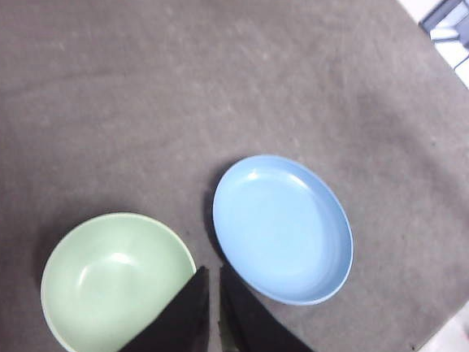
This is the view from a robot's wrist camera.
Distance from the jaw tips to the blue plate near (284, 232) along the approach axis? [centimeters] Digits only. 32.5
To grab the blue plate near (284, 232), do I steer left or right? right
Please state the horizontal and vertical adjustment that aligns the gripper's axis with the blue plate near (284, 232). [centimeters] right 8.9; down 15.2
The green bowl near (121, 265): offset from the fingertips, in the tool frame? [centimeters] left 9.9; down 14.1; forward 23.1
